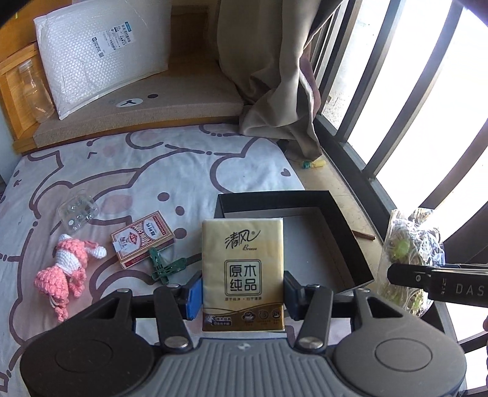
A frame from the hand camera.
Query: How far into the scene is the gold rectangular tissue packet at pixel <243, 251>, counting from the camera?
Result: 0.14m, roughly.
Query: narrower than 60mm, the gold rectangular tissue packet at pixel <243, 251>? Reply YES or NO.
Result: YES.
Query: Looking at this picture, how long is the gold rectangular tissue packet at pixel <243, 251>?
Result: About 0.07m, I think.
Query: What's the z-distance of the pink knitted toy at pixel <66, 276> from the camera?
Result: That's 0.24m.
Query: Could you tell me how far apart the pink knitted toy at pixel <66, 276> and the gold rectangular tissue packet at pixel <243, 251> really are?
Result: 0.27m
